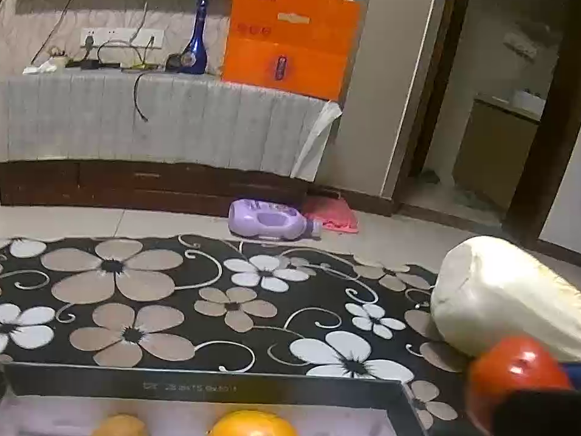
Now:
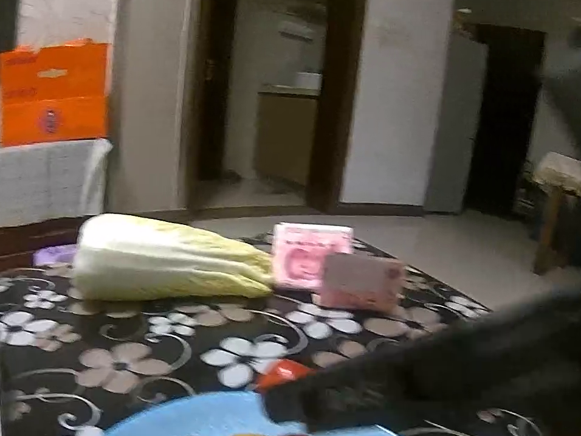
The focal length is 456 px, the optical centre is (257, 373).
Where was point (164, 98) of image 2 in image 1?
[395, 79]
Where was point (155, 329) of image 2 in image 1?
hidden
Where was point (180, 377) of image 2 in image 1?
out of view
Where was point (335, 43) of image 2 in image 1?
[566, 73]
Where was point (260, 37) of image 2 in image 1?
[485, 43]
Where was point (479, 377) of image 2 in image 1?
moved
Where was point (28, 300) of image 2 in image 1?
[354, 312]
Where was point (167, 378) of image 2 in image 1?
out of view
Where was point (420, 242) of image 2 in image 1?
out of view
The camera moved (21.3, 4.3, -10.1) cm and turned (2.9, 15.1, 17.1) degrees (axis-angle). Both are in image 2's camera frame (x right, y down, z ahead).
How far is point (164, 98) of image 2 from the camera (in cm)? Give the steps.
Match in image 1: (395, 79)
Lens distortion: too large to triangulate
Depth ≈ 183.9 cm
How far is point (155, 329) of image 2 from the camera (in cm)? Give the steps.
Match in image 1: hidden, so can't triangulate
Depth ≈ 40.1 cm
